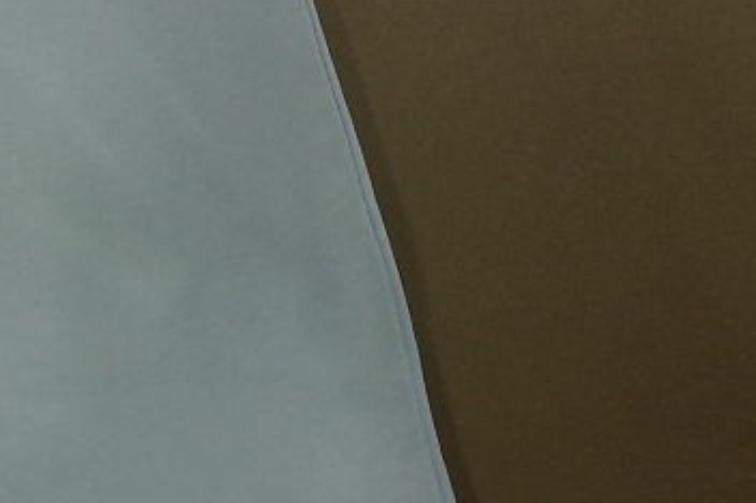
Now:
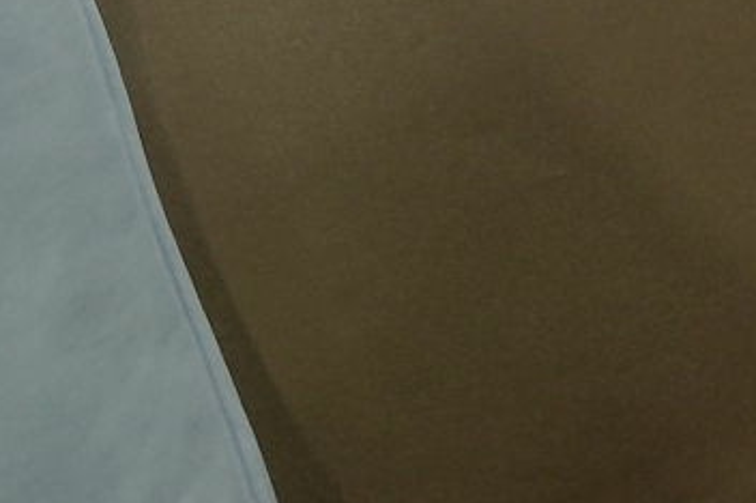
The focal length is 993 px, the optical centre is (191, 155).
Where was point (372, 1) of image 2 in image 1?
[623, 305]
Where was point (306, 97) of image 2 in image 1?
[560, 377]
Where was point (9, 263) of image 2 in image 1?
[320, 463]
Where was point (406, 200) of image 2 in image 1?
[631, 481]
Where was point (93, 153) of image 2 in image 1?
[388, 389]
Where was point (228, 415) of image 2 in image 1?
out of view
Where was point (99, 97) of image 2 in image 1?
[395, 342]
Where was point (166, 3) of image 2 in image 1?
[453, 271]
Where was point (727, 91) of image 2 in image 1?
out of view
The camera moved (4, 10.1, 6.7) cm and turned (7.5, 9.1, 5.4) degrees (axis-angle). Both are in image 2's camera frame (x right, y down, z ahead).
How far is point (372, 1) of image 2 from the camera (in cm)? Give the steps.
In image 1: (623, 305)
Lens distortion: small
Without the rotation = (623, 305) rotated by (-7.5, -9.1, -5.4) degrees = (472, 396)
Disparity in y = 396 - 1 = 395 px
Pixels from centre = 396 - 155 = 241 px
Depth = (focal length * move down - pixels from centre * move ahead) / disparity = (993 * 10.1 - 241 * 6.7) / 395 = (10029.3 - 1614.7) / 395 = 8414.6 / 395 = 21.3 cm
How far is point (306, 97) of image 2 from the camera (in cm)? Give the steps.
In image 1: (560, 377)
Lens distortion: small
Without the rotation = (560, 377) rotated by (-7.5, -9.1, -5.4) degrees = (424, 476)
Disparity in y = 476 - 97 = 379 px
Pixels from centre = 476 - 155 = 321 px
Depth = (focal length * move down - pixels from centre * move ahead) / disparity = (993 * 10.1 - 321 * 6.7) / 379 = (10029.3 - 2150.7) / 379 = 7878.6 / 379 = 20.8 cm
